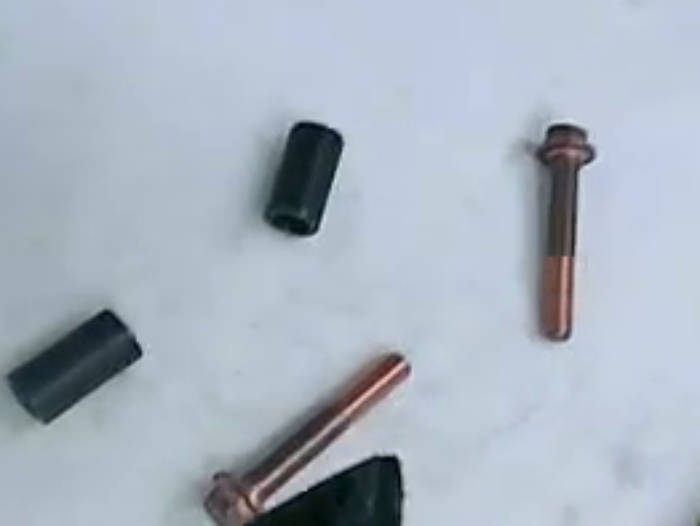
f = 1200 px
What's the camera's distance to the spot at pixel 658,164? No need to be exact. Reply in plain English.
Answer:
From the look of it, the spot at pixel 658,164 is 407 mm from the camera.
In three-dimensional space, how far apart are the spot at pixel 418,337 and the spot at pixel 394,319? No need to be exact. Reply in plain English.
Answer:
The straight-line distance between the spot at pixel 418,337 and the spot at pixel 394,319 is 9 mm.
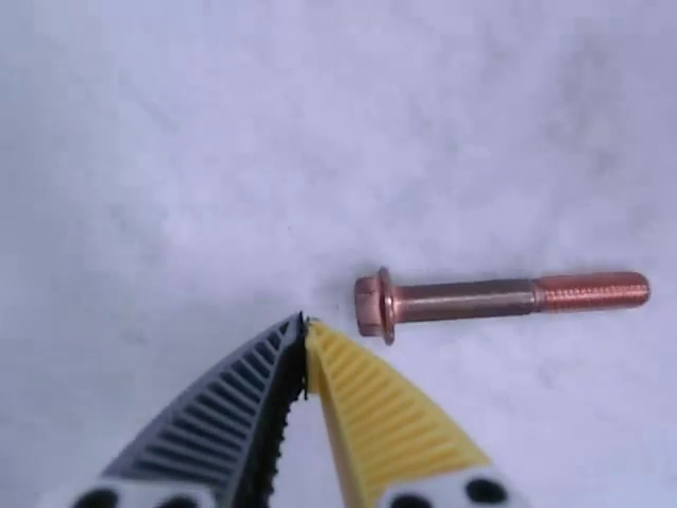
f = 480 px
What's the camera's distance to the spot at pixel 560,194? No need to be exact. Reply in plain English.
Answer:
From the look of it, the spot at pixel 560,194 is 123 mm from the camera.
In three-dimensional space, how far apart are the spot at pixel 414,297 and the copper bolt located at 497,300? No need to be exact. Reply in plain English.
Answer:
The straight-line distance between the spot at pixel 414,297 and the copper bolt located at 497,300 is 22 mm.
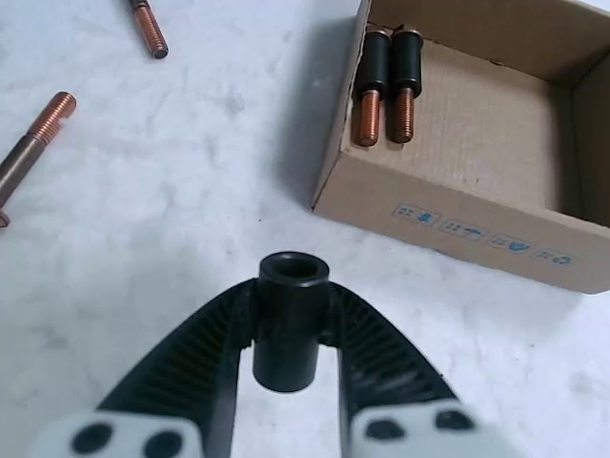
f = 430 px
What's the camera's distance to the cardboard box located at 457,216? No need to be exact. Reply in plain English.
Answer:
From the look of it, the cardboard box located at 457,216 is 182 mm from the camera.
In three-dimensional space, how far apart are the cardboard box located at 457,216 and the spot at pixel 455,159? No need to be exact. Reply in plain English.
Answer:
The straight-line distance between the cardboard box located at 457,216 and the spot at pixel 455,159 is 66 mm.
